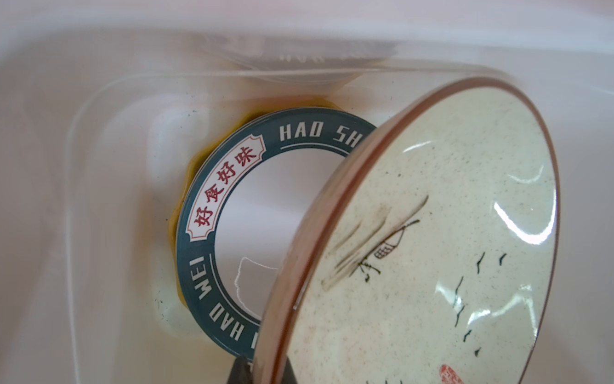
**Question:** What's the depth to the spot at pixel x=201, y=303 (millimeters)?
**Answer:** 200 mm

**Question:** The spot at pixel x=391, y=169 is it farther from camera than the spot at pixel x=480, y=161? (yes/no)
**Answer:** No

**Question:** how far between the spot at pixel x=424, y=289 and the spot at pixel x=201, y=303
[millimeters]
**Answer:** 136 mm

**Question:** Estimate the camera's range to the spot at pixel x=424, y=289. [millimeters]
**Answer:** 157 mm

